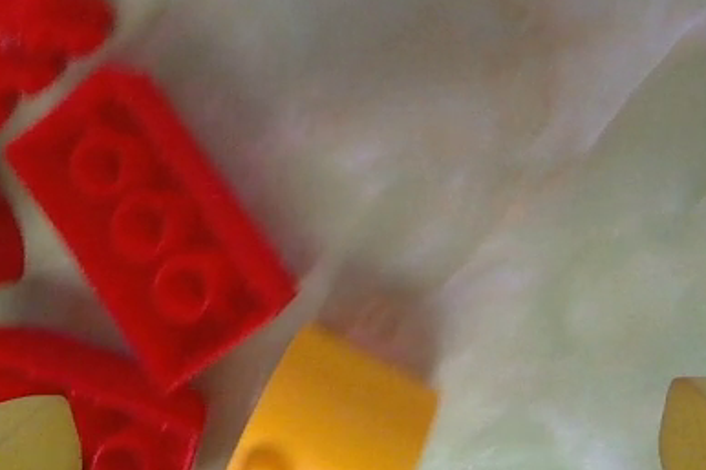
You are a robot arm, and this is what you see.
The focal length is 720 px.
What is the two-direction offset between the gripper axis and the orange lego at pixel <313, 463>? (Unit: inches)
0.4 inches to the left; 1.4 inches down.
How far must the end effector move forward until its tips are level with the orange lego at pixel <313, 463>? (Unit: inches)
About 0.9 inches.
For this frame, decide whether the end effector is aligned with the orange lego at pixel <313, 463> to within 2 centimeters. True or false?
False.
